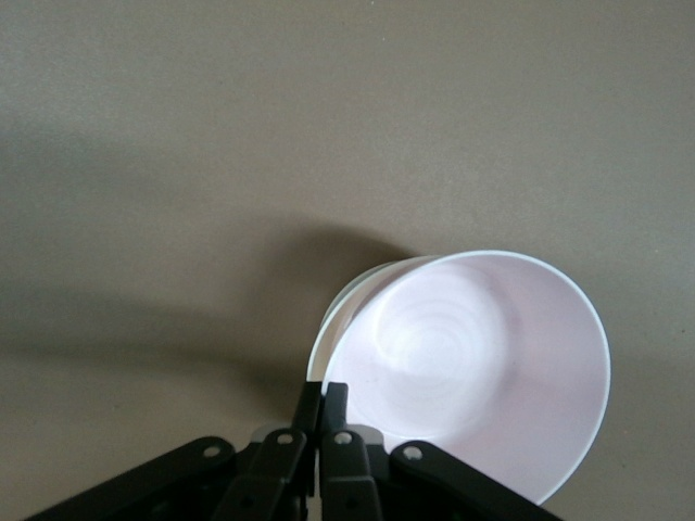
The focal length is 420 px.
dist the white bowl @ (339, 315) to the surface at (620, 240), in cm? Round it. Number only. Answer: 19
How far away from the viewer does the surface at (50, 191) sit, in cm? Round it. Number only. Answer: 19
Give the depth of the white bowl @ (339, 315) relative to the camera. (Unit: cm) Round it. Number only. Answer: 19
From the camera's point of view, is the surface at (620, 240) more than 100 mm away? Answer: Yep
